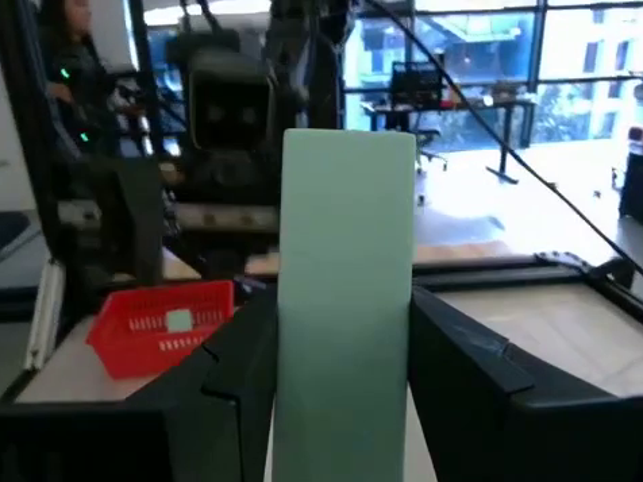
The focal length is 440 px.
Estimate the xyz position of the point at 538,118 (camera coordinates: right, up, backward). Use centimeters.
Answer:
(202.3, 115.0, -413.7)

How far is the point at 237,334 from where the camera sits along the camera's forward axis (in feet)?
0.256

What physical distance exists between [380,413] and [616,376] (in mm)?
465

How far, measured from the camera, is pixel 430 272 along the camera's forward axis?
65.5 centimetres

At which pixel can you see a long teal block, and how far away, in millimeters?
(343, 269), 92 millimeters

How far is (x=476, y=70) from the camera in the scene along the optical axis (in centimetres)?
397.4

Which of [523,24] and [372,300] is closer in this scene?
[372,300]

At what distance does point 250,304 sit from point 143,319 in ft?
1.642

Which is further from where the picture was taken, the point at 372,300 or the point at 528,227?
the point at 528,227

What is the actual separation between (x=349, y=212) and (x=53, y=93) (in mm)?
560

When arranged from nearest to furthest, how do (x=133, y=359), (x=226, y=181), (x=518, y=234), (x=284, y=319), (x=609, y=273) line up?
(x=284, y=319)
(x=226, y=181)
(x=133, y=359)
(x=609, y=273)
(x=518, y=234)

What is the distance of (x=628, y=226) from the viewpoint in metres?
2.978

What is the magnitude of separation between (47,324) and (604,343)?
0.654 m

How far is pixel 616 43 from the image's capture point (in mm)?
3969

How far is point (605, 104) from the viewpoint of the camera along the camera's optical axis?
4.097 metres

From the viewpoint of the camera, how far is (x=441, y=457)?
8.3 cm

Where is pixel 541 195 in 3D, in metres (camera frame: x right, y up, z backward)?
(1.821, 0.382, -3.689)

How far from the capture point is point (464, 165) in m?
4.068
